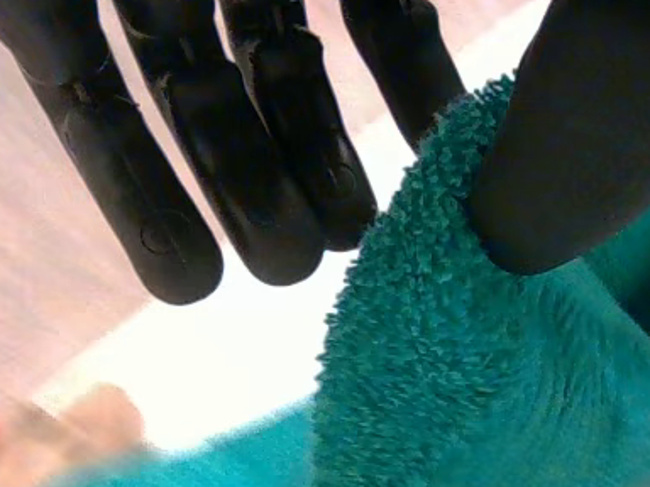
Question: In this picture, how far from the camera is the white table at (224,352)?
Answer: Somewhere near 39.0 cm.

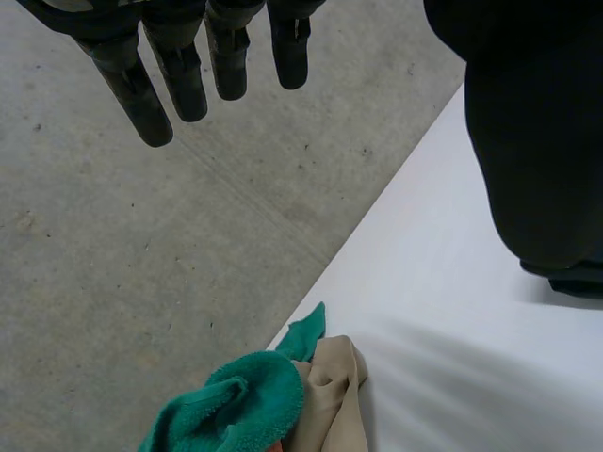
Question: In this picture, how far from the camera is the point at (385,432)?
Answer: Somewhere near 28.8 cm.

